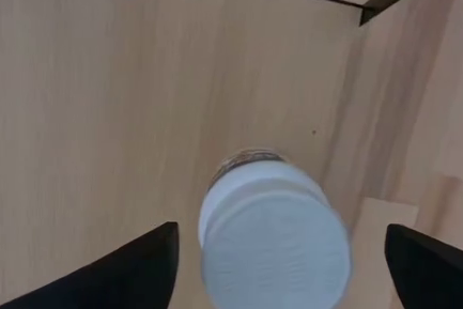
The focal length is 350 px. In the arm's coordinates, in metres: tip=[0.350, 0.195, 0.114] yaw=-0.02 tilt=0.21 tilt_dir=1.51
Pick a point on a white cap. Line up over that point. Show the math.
White cap: pixel (273, 236)
Going straight down, the gripper lands at: (289, 242)
Offset right in the picture ≈ -0.006 m
Offset up in the picture ≈ 0.007 m
Picture right, in the arm's axes = (cos(yaw), sin(yaw)) = (cos(-0.02), sin(-0.02)) = (1.000, -0.020)
Picture up, in the arm's axes = (-sin(yaw), cos(yaw)) = (0.020, 1.000)
Move = offset right · picture right + offset up · picture up = -0.006 · (1.000, -0.020) + 0.007 · (0.020, 1.000) = (-0.006, 0.007) m
Goal = tip + move = (0.350, 0.195) + (-0.006, 0.007) = (0.344, 0.202) m
Distance to move = √((-0.006)² + 0.007²) = 0.009 m
Lined up before moving (within 0.02 m)? 0.009 < 0.02, so yes
